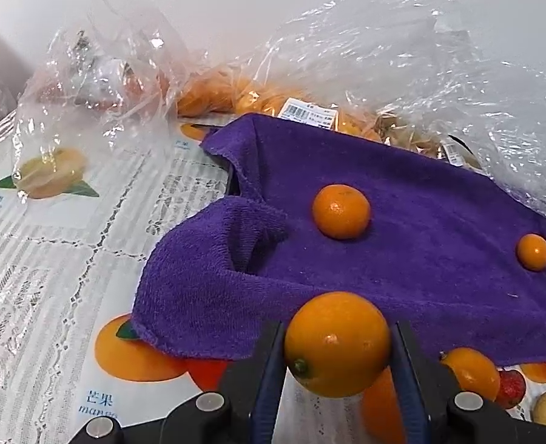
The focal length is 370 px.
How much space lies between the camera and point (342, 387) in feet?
0.34

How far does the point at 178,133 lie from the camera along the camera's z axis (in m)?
0.34

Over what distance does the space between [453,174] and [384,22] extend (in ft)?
0.66

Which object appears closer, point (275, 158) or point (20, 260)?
point (20, 260)

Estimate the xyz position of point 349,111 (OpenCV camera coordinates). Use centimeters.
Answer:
(8.3, -12.4, 39.9)

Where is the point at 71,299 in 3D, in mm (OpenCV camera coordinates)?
(-106, 38, 170)

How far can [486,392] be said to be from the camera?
0.486 ft

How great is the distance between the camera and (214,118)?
1.323ft

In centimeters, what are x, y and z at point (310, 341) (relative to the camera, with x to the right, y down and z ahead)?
(1.0, 3.4, 10.3)

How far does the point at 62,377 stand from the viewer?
0.446 ft

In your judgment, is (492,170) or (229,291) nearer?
(229,291)

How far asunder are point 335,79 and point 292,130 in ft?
0.43

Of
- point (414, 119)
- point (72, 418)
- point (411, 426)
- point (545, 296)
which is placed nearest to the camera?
point (411, 426)

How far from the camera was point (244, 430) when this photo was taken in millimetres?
73

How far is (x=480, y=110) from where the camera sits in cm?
38.3

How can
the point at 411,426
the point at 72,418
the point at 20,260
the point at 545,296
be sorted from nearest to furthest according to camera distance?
the point at 411,426, the point at 72,418, the point at 20,260, the point at 545,296

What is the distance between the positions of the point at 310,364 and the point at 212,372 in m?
0.07

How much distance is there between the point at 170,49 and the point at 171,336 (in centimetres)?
29.7

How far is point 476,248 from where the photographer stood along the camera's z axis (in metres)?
0.29

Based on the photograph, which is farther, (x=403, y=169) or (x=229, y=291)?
(x=403, y=169)

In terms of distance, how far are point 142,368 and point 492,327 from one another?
181 millimetres

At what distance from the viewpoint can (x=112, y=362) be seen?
149mm

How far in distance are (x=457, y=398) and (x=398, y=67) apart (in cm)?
43.2
